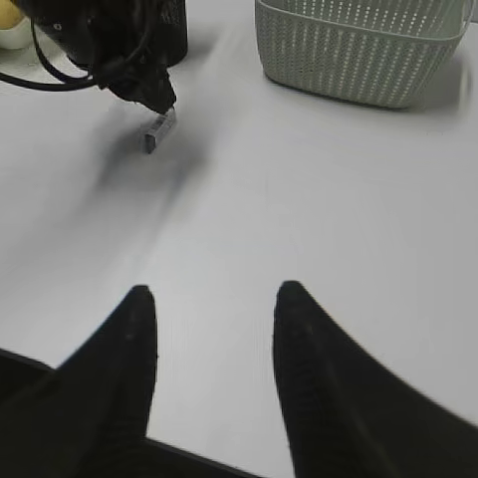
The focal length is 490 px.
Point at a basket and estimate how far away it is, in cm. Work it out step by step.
Pixel: (371, 52)
Endpoints: (260, 54), (452, 54)
Span in the image = 452 - 260 = 192 px
Actual span ~ 18.1 cm
Depth = focal length * actual span / span in the image = 490 * 18.1 / 192 = 46.2 cm
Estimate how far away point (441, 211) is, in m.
0.42
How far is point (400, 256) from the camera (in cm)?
39.3
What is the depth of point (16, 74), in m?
0.54
